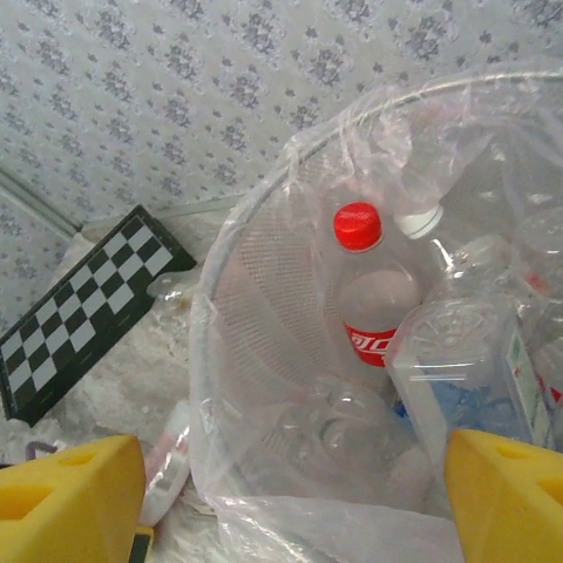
Swinging the camera right or left: which one points it more at the bottle near (x=378, y=290)?
Right
If you cut the photo in half but wanted to keep the bottle near (x=378, y=290), which half would you throw away, left or right?
Left
